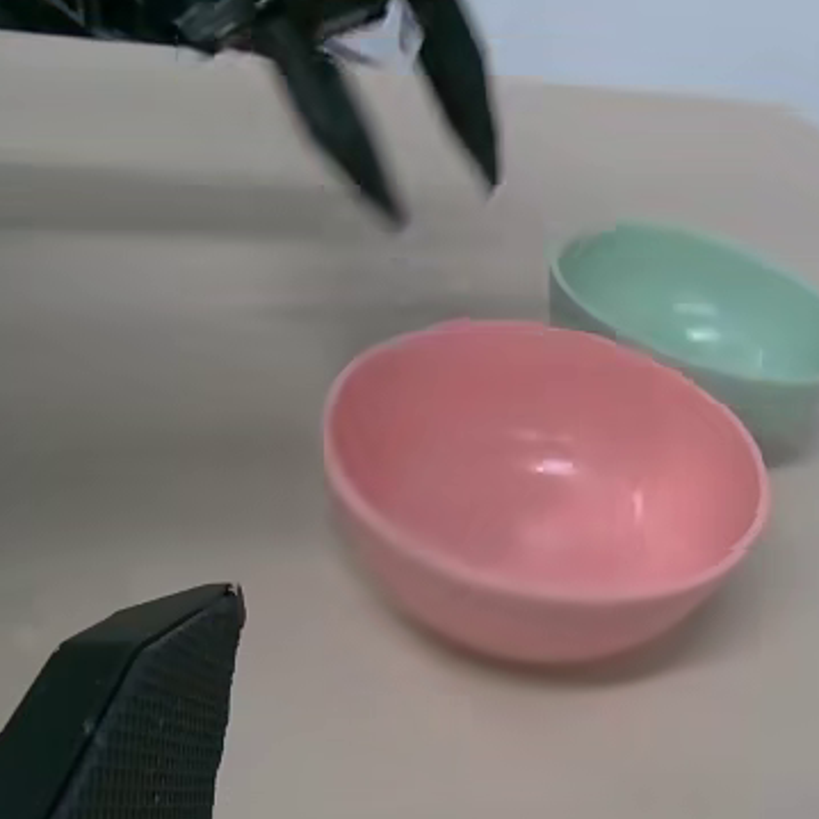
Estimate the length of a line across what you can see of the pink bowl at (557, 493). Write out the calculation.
Real size ~ 13.3 cm
Edge pixels: (331, 493), (769, 493)
Apparent size = 769 - 331 = 438 px
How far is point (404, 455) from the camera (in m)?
0.299
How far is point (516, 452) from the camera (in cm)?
32.8
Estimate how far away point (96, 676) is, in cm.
7.3
